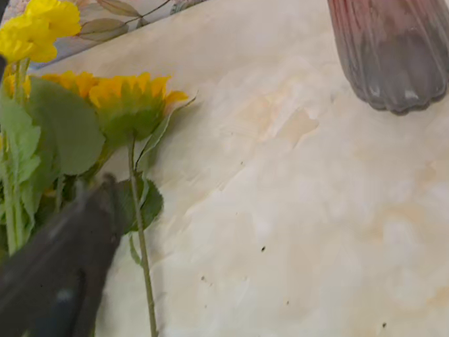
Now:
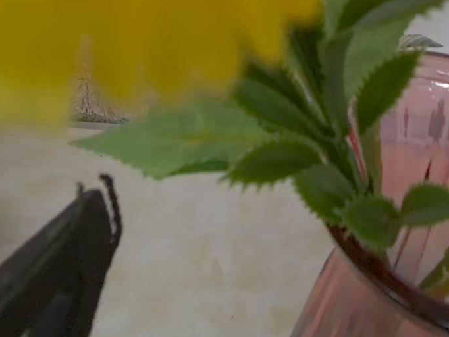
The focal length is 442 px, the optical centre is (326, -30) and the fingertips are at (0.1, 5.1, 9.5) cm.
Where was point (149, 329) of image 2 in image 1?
[274, 71]
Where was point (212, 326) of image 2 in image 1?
[307, 56]
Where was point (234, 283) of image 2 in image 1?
[312, 34]
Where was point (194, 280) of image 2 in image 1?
[288, 42]
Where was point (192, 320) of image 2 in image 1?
[295, 58]
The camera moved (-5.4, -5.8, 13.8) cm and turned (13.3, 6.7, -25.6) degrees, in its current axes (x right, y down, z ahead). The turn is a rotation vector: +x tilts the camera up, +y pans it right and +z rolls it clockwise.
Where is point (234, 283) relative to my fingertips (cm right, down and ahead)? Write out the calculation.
Match in image 1: (312, 34)
Lens distortion: small, but non-square pixels can throw off triangulation
Estimated depth ≈ 30.4 cm
Right of the camera ≈ -6.3 cm
Down from the camera ≈ 20.2 cm
From the fingertips = (right, down, depth) − fingertips = (-6.3, 20.2, 30.4) − (0.1, 5.1, 9.5) = (-6.4, 15.1, 20.9) cm
Between the fingers? no
